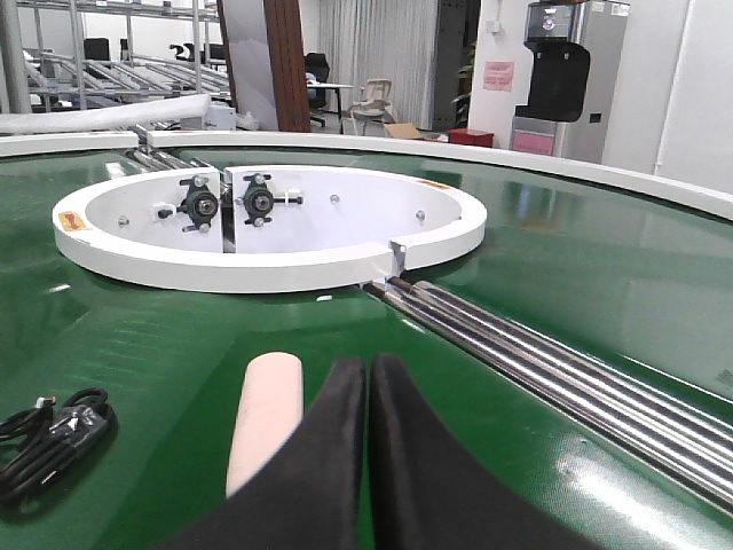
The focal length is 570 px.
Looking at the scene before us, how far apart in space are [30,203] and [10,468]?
0.723 m

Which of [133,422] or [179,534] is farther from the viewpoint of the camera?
[133,422]

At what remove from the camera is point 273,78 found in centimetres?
200.1

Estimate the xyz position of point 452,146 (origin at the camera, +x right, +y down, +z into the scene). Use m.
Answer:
(0.246, -0.320, 1.634)

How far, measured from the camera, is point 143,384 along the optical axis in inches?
18.02

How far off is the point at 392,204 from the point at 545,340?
587 mm

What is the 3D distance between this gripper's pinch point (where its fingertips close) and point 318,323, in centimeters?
45.9

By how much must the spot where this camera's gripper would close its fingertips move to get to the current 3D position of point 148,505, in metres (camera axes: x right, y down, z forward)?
(-0.130, 0.118, 0.218)

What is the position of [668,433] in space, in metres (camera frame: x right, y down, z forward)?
(0.227, 0.133, 0.432)

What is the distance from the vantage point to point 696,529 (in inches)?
13.40

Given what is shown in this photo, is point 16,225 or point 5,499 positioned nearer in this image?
point 5,499

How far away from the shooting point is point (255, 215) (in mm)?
1131

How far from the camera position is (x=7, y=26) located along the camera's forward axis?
216.4 centimetres

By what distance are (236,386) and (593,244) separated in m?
0.641

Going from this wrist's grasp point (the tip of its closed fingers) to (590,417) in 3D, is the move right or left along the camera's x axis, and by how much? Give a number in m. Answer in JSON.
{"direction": "right", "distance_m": 0.174}

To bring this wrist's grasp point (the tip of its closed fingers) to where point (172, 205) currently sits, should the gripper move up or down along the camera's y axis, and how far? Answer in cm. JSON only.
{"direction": "up", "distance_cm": 12.2}

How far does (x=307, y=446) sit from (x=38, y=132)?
6.664 ft

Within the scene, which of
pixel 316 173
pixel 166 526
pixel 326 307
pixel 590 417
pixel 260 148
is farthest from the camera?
pixel 260 148

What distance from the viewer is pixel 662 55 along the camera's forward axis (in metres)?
3.144

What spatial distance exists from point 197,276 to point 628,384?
43.6 cm

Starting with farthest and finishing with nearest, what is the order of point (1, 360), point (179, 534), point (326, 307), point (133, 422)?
point (326, 307) → point (1, 360) → point (133, 422) → point (179, 534)

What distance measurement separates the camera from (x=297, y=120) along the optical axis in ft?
6.813

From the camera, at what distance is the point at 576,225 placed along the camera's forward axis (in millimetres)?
998

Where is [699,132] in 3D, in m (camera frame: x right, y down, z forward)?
(1.772, -0.667, 3.061)

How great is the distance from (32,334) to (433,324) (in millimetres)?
382

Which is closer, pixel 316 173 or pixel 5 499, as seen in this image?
pixel 5 499

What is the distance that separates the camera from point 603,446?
414 millimetres
